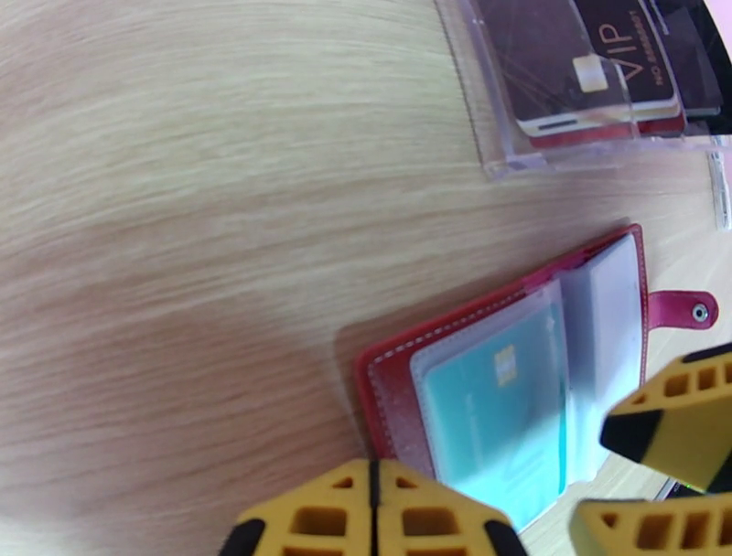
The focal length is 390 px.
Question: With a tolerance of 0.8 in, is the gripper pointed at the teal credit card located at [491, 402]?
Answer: no

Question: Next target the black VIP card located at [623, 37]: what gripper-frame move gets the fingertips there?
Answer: 3 in right, 5 in up and 2 in forward

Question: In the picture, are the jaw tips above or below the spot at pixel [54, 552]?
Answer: above

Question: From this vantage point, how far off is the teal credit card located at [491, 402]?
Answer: approx. 4 in

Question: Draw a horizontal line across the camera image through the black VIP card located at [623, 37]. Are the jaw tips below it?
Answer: yes

